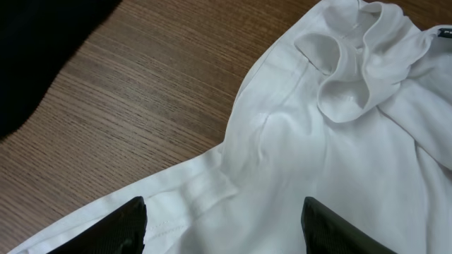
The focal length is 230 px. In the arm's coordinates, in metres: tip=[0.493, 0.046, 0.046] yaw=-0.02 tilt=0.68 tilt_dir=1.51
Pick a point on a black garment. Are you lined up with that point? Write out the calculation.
Black garment: pixel (46, 25)
Going straight down, the gripper lands at: (222, 198)
Offset right in the image ≈ -0.126 m
Offset up in the image ≈ 0.116 m
Image right, in the arm's axes = (cos(yaw), sin(yaw)) = (cos(-0.02), sin(-0.02)) = (1.000, -0.020)
Image up, in the arm's axes = (-sin(yaw), cos(yaw)) = (0.020, 1.000)
Move = offset right · image right + offset up · image up = -0.126 · (1.000, -0.020) + 0.116 · (0.020, 1.000) = (-0.124, 0.119) m
Goal = tip + move = (0.493, 0.046) + (-0.124, 0.119) = (0.369, 0.165) m
Length of the move = √((-0.124)² + 0.119²) = 0.172 m
Lined up (within 0.02 m)? 0.172 ≥ 0.02, so no
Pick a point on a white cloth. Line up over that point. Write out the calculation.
White cloth: pixel (337, 137)
Going straight down, the gripper lands at: (222, 198)
Offset right in the image ≈ 0.077 m
Offset up in the image ≈ 0.040 m
Image right, in the arm's axes = (cos(yaw), sin(yaw)) = (cos(-0.02), sin(-0.02)) = (1.000, -0.020)
Image up, in the arm's axes = (-sin(yaw), cos(yaw)) = (0.020, 1.000)
Move = offset right · image right + offset up · image up = 0.077 · (1.000, -0.020) + 0.040 · (0.020, 1.000) = (0.078, 0.038) m
Goal = tip + move = (0.493, 0.046) + (0.078, 0.038) = (0.571, 0.084) m
Length of the move = √(0.078² + 0.038²) = 0.087 m
Lined up before moving (within 0.02 m)? 0.087 ≥ 0.02, so no
